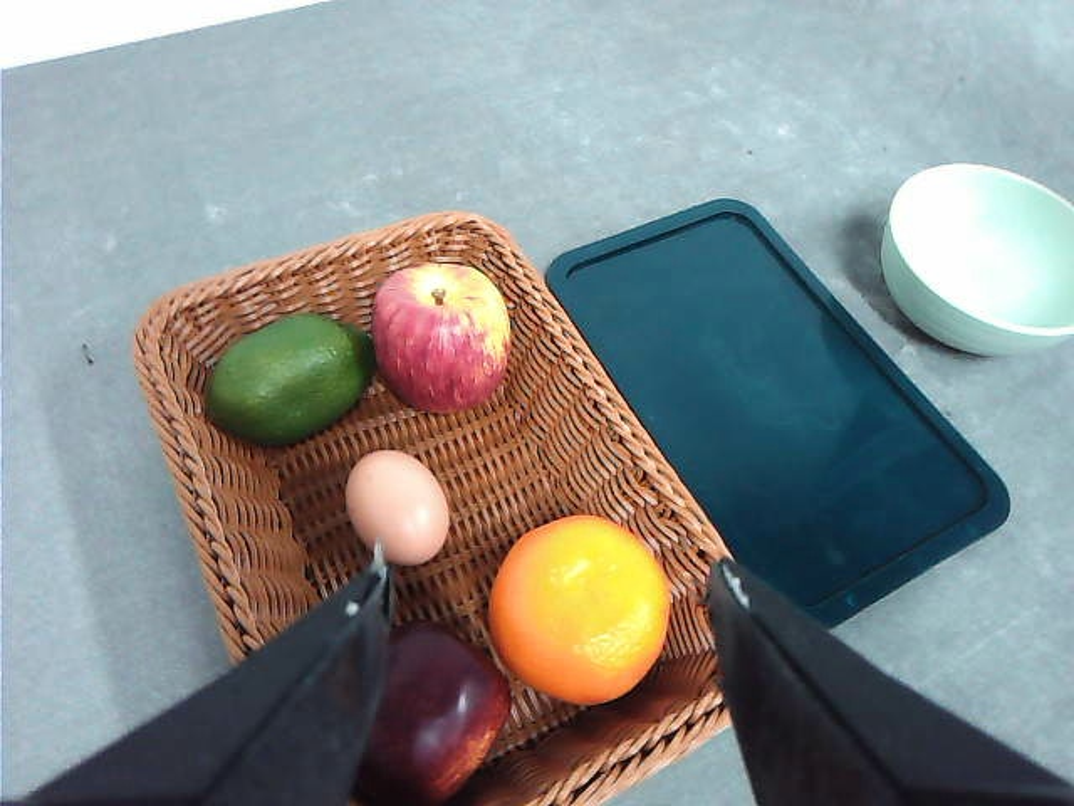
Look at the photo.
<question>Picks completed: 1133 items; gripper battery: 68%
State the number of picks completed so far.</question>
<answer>1133 items</answer>
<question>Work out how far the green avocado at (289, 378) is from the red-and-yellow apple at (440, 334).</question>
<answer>Around 7.5 cm, point to point.</answer>
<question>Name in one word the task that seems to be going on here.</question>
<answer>Picking</answer>
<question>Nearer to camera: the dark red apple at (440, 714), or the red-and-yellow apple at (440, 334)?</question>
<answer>Looks like the dark red apple.</answer>
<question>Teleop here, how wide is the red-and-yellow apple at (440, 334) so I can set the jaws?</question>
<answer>It's about 6.8 cm across.</answer>
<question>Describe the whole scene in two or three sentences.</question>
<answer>A brown woven basket on a gray surface holds a green avocado-like fruit, a red-and-yellow apple, a pale tan egg, an orange citrus fruit and a shiny dark red fruit. To the right of the basket are a flat dark teal tray or board and a pale mint-green bowl. Two dark gripper fingers reach in from the bottom of the view.</answer>
